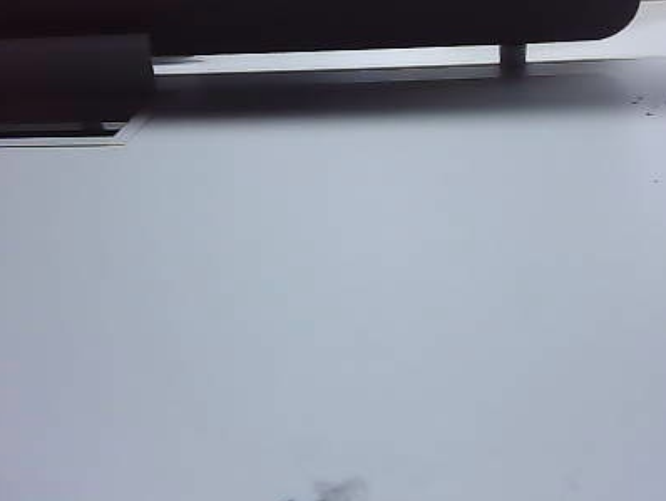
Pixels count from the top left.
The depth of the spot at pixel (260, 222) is 47 centimeters.
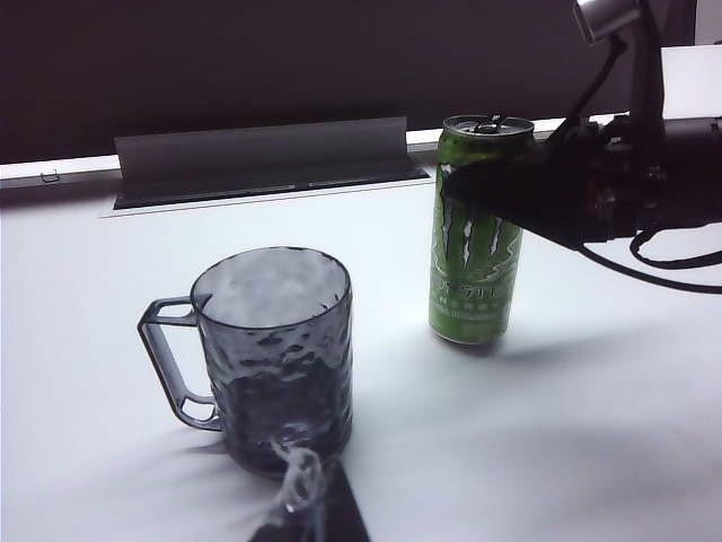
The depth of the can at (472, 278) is 32 centimeters.
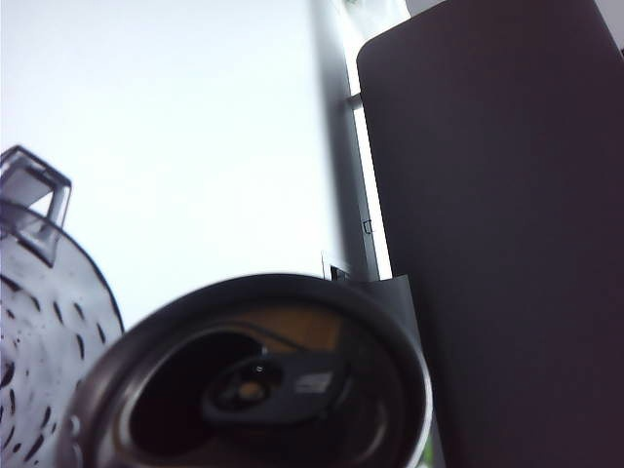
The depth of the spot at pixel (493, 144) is 54 centimeters.
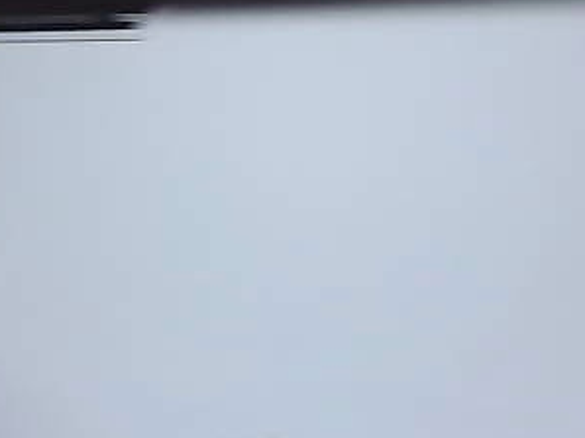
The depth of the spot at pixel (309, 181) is 43 centimeters.
